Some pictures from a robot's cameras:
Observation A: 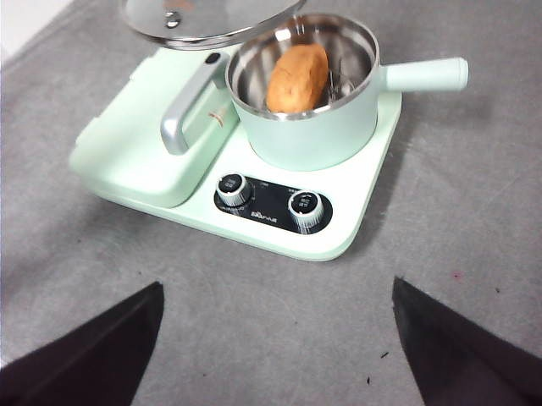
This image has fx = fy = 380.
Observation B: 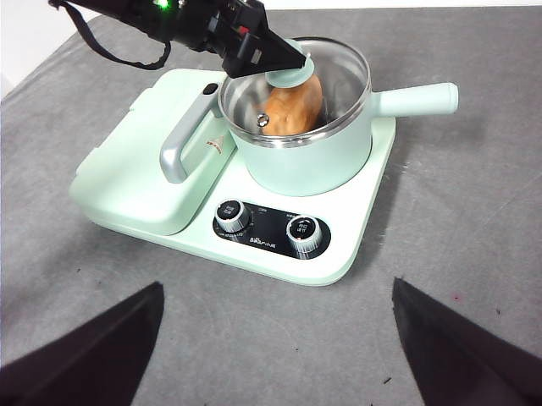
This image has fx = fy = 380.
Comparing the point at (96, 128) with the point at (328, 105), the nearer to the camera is the point at (328, 105).
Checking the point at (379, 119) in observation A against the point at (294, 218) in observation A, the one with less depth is the point at (294, 218) in observation A.
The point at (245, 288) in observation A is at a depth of 16.2 in.
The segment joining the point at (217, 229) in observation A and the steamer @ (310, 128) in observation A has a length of 5.7 in.
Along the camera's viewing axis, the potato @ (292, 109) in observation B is 15.3 in out.
